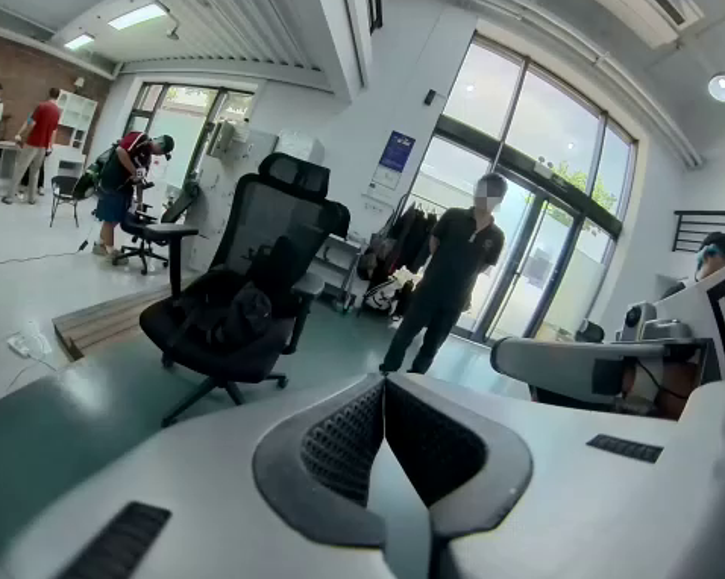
1. In terms of depth, which comes first from the camera: the point at (508, 149) or the point at (513, 316)?
point at (508, 149)
2. Is the camera more than 1 metre away from the point at (331, 312)? (yes/no)
Yes
3. Which sits further from the lens, the point at (366, 96) or the point at (249, 243)?
point at (366, 96)
4. How far does the point at (258, 303) lie from the point of view of this shot in meters?
0.82
5. What's the distance to the point at (395, 155) from the camera position in meters?
2.42
6. How long would a straight line from the point at (366, 96) to the point at (513, 316) be in meters?
3.67
